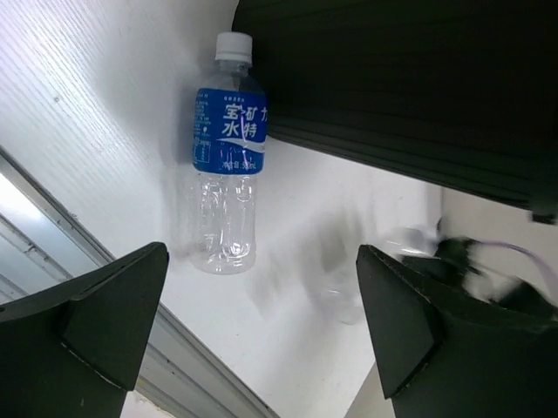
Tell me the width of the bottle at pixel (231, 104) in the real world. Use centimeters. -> Around 6.1 centimeters across.
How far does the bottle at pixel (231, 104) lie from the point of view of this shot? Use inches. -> 10.8 inches.
